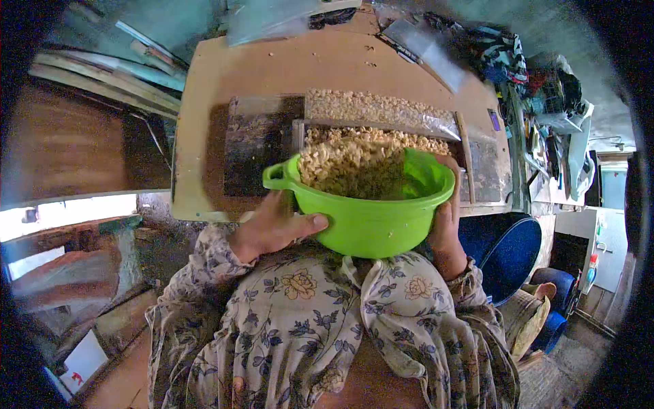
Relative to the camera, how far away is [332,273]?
208mm

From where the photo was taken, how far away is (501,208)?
0.486 m

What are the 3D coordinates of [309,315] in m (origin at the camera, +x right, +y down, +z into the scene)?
(-0.010, 0.102, 0.174)

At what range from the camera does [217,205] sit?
1.385ft

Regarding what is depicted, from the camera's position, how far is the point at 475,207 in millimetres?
497

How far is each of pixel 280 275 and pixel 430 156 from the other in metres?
0.251

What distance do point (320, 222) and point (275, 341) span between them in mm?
117

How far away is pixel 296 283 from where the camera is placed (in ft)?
0.659

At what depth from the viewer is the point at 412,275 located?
20.5 centimetres

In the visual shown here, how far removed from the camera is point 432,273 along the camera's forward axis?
216 millimetres

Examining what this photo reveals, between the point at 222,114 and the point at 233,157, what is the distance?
106mm

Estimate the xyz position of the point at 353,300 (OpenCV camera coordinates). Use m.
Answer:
(0.031, 0.091, 0.183)

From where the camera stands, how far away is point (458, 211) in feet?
0.752

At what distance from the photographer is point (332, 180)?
305mm

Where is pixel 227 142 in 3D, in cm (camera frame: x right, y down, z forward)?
(-19.6, -12.9, 39.7)

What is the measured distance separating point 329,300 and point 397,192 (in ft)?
0.725
